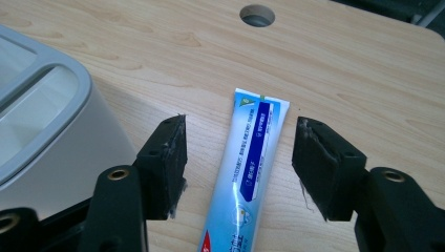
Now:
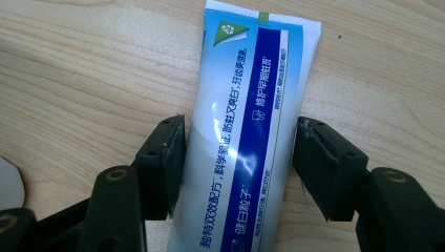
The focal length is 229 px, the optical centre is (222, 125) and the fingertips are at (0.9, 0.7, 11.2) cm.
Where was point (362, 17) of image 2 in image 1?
[310, 101]
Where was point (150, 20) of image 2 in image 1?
[208, 95]
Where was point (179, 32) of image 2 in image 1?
[222, 101]
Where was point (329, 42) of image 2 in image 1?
[293, 111]
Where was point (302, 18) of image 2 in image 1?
[280, 99]
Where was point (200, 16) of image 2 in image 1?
[232, 95]
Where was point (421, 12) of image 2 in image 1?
[339, 101]
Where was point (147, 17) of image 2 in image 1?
[206, 93]
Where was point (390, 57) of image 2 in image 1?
[326, 119]
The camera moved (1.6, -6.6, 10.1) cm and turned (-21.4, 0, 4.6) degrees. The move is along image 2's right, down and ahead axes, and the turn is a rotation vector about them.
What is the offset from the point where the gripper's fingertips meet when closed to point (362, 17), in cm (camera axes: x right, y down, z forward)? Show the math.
In image 1: (310, 101)
Lens distortion: small
Corrected for the turn = (310, 101) rotated by (21.4, 0, -4.6) degrees = (315, -2)
Parallax in x = 315 - 362 = -47 px
Pixels from centre = 315 - 222 = 93 px
Depth = (focal length * move right - pixels from centre * move ahead) / parallax = (229 * 1.6 - 93 * 10.1) / (-47) = (366.4 - 939.3) / (-47) = -572.9 / (-47) = 12.2 cm
Right of the camera ≈ 7.6 cm
Down from the camera ≈ -5.9 cm
Offset = (right, down, depth) - fingertips = (7.6, -5.9, 12.2) - (0.9, 0.7, 11.2) = (6.7, -6.6, 1.0) cm
Would closing now pinch that exact spot? no
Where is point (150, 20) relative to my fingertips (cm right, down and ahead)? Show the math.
In image 1: (208, 95)
Lens distortion: small
Corrected for the turn = (208, 95) rotated by (21.4, 0, -4.6) degrees = (200, 0)
Parallax in x = 200 - 150 = 50 px
Pixels from centre = 200 - 222 = -22 px
Depth = (focal length * move right - pixels from centre * move ahead) / parallax = (229 * 1.6 - (-22) * 10.1) / 50 = (366.4 - (-222.2)) / 50 = 588.6 / 50 = 11.8 cm
Right of the camera = (x - centre x) * depth / focal length = (150 - 222) * 11.8 / 229 = -3.7 cm
Down from the camera = (y - centre y) * depth / focal length = (20 - 125) * 11.8 / 229 = -5.4 cm
Offset = (right, down, depth) - fingertips = (-3.7, -5.4, 11.8) - (0.9, 0.7, 11.2) = (-4.6, -6.1, 0.6) cm
Would closing now pinch that exact spot? no
